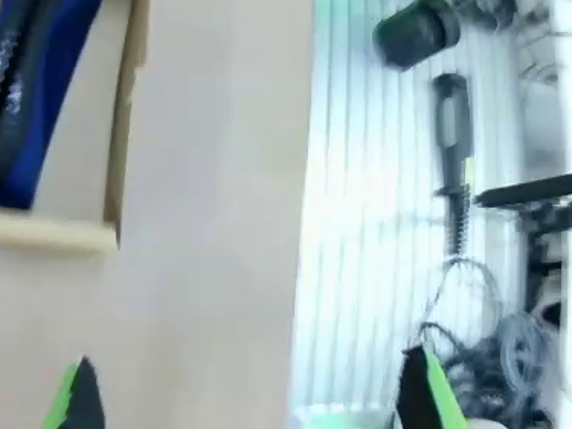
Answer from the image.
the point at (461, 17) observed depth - 84.2 cm
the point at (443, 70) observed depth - 81.4 cm
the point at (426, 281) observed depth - 76.0 cm
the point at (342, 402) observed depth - 67.2 cm
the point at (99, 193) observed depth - 42.9 cm
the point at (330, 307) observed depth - 68.6 cm
